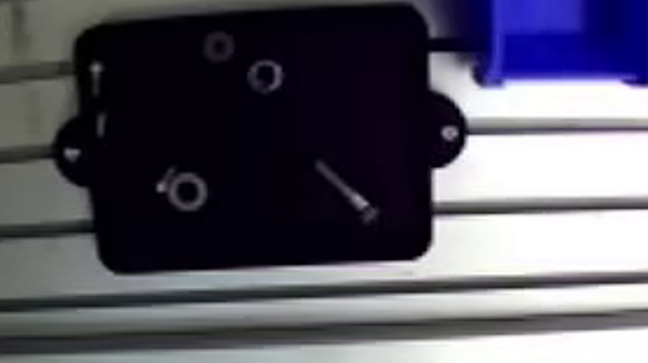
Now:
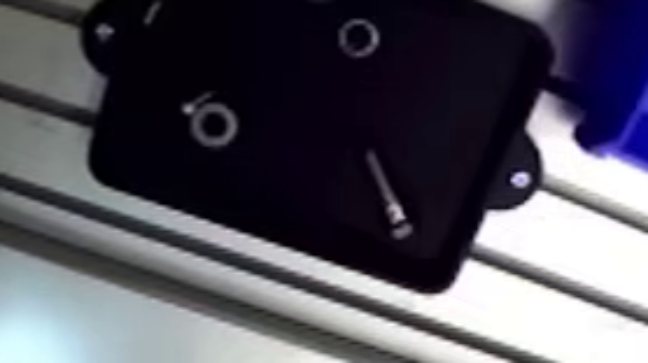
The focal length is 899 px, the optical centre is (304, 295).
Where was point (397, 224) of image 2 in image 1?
[364, 211]
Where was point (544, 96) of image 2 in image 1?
[434, 57]
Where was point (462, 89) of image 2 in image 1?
[369, 80]
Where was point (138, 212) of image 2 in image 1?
[160, 285]
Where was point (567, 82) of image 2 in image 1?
[449, 38]
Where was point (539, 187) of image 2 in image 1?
[468, 132]
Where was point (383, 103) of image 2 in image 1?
[311, 119]
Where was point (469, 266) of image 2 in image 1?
[439, 222]
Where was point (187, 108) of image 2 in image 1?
[161, 187]
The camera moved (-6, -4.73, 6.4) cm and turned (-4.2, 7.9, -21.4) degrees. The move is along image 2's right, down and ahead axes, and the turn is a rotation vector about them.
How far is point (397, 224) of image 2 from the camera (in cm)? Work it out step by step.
In image 1: (364, 211)
Lens distortion: small
With the camera's turn undone = (364, 211) rotated by (4.2, -7.9, 21.4) degrees = (282, 151)
Disparity in x = 282 - 397 = -115 px
Pixels from centre = 282 - 304 = -22 px
Depth = (focal length * move right - pixels from centre * move ahead) / disparity = (899 * (-6) - (-22) * 6.4) / (-115) = (-5394 - (-140.8)) / (-115) = -5253.2 / (-115) = 45.7 cm
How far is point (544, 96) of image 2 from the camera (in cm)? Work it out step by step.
In image 1: (434, 57)
Lens distortion: too large to triangulate
Depth: about 43.5 cm
